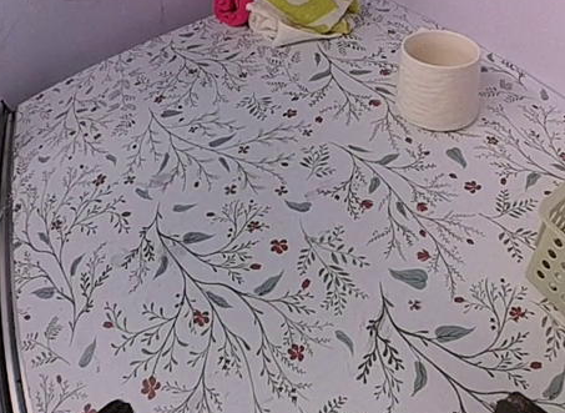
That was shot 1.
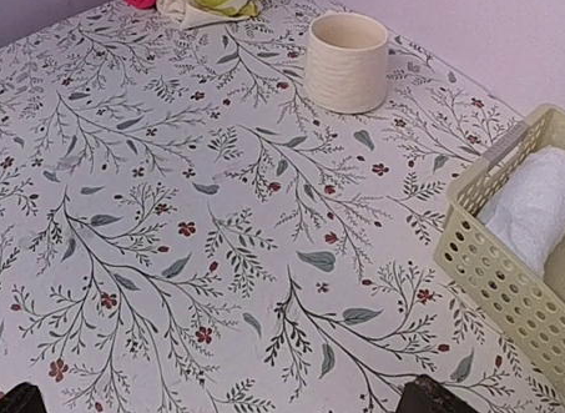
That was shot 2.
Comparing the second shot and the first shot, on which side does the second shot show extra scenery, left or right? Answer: right
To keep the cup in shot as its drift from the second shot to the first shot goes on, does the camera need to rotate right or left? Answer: right
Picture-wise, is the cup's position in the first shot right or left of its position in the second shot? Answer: right
